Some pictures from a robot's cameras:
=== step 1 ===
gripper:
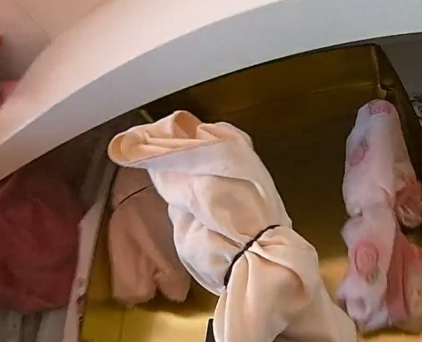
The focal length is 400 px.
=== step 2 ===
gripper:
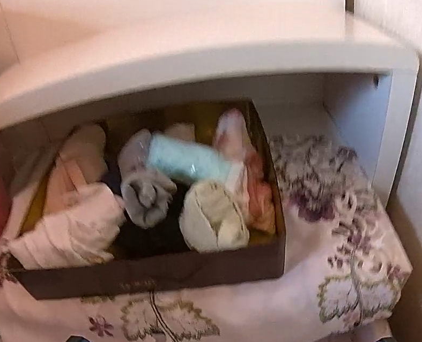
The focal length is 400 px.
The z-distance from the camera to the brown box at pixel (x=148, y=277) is 309 mm.
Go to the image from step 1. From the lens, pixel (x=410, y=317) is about 207 mm away.
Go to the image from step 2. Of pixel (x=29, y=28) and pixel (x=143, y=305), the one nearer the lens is pixel (x=143, y=305).
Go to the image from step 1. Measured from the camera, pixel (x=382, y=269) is 214 mm away.
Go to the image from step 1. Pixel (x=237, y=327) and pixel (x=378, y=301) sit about 163 mm from each other.
